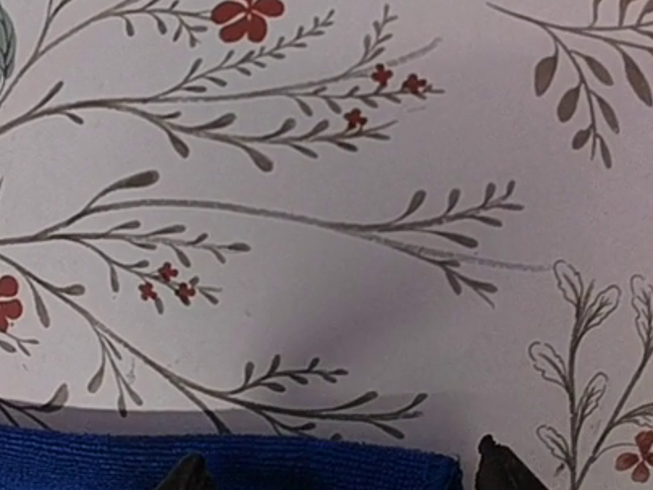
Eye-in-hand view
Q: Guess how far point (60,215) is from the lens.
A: 11.5 cm
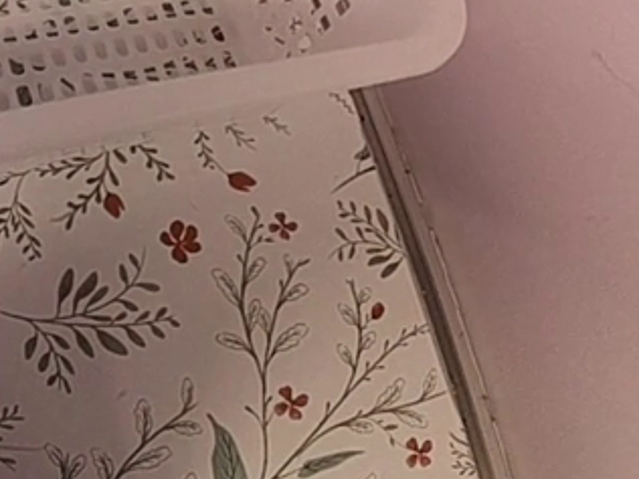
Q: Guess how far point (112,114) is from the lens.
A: 16.8 cm
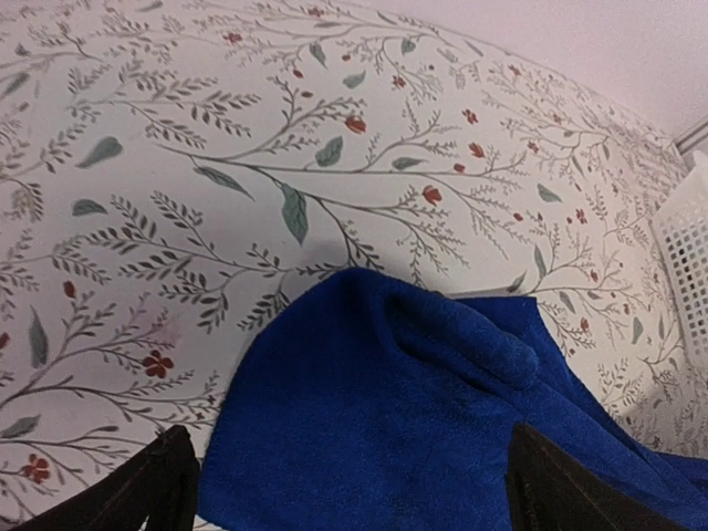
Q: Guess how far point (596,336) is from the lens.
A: 26.4 cm
